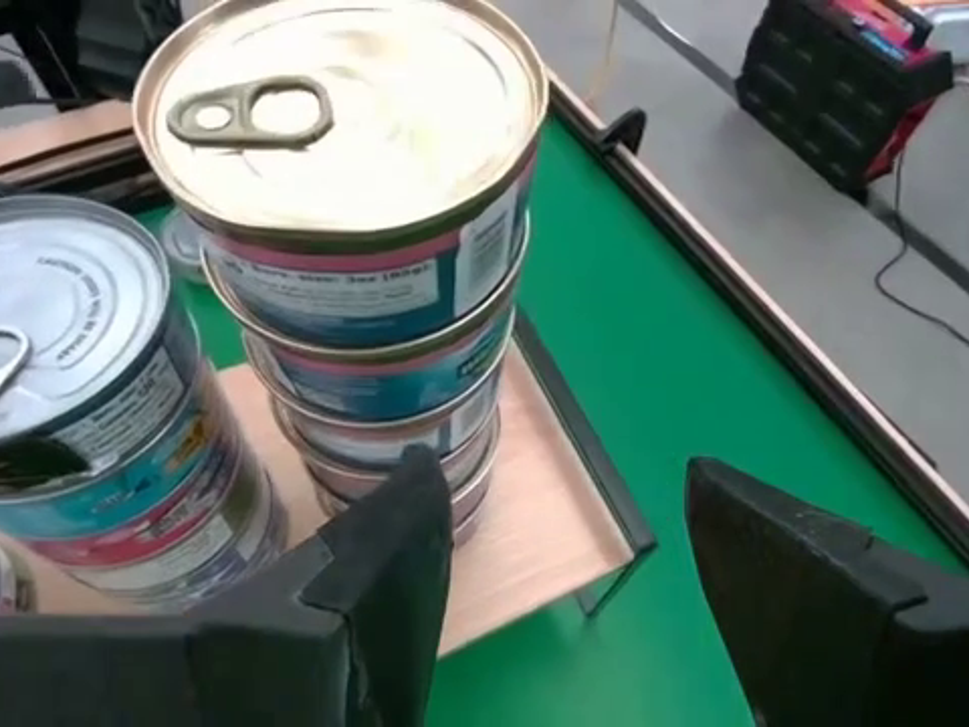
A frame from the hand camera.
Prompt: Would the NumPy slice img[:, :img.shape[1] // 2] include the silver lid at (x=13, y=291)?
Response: yes

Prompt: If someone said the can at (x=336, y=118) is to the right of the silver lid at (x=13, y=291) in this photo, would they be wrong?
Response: no

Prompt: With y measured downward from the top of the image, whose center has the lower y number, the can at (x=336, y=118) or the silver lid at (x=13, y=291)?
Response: the can

